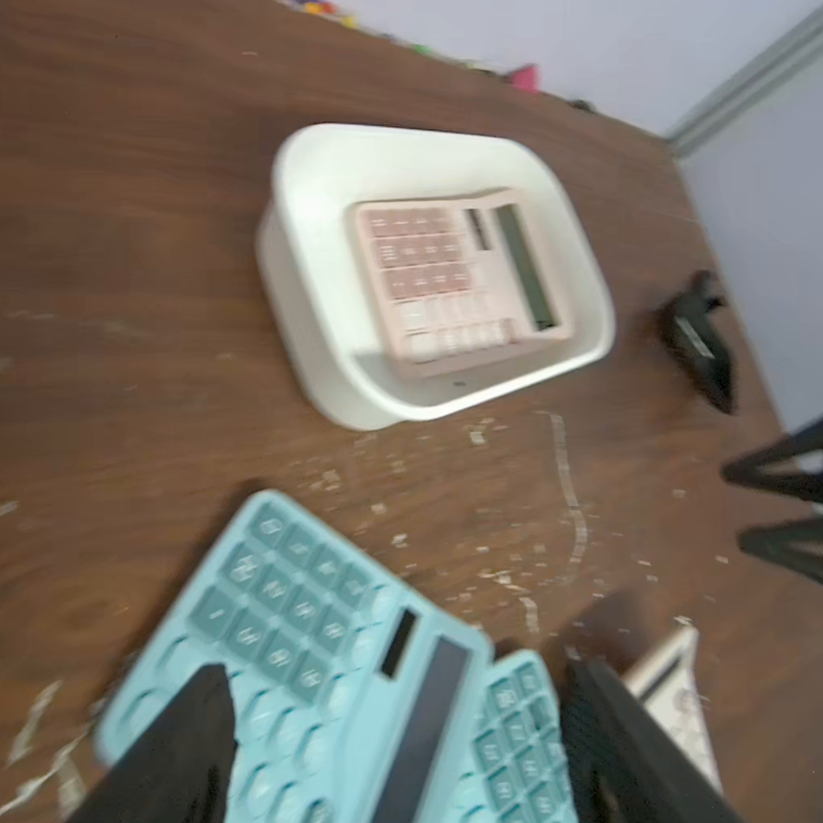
1. If a cord tied at the lens exactly reached the teal calculator at (363, 677), would it be too short for the pale pink plastic calculator at (470, 299)?
yes
2. Using top-left origin pixel coordinates, which of the teal calculator at (363, 677) or the boxed pink calculator at (426, 262) has the minimum vertical coordinate?
the boxed pink calculator
